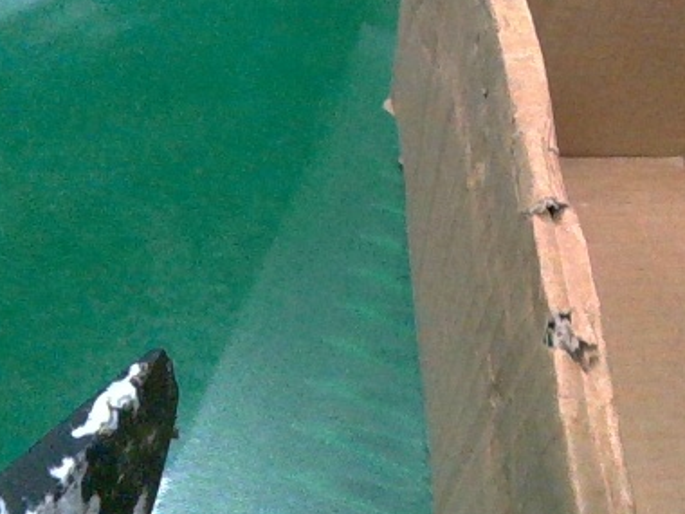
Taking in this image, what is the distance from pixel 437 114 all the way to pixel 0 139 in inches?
10.63

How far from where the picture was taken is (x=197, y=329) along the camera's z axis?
339 millimetres

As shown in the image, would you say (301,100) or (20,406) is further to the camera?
(301,100)

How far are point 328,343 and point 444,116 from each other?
5.84 inches

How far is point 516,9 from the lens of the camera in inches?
6.20

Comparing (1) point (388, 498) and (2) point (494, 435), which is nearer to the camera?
(2) point (494, 435)

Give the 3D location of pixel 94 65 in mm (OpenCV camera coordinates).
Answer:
(-142, -111, 430)

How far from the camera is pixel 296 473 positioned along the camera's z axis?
30.4cm

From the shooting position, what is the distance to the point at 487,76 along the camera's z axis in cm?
16.4

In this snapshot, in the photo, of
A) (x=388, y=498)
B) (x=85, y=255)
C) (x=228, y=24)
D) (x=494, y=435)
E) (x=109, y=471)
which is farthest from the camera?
(x=228, y=24)

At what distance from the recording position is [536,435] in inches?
4.72

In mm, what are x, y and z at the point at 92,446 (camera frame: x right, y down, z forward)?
(-26, 20, 82)

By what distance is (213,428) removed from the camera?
31.4 cm

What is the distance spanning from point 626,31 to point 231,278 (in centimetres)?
21.4

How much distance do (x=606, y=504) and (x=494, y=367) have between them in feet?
0.175

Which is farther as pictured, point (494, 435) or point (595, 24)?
point (595, 24)

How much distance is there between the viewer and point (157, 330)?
1.109 ft

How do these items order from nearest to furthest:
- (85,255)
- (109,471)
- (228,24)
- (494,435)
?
(109,471), (494,435), (85,255), (228,24)

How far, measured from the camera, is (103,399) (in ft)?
0.295

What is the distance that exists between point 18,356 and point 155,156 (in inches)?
4.76

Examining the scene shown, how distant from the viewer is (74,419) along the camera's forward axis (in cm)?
8.7

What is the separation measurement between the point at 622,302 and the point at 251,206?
18.9 centimetres

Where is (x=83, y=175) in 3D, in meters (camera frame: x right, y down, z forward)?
(-0.131, -0.042, 0.385)
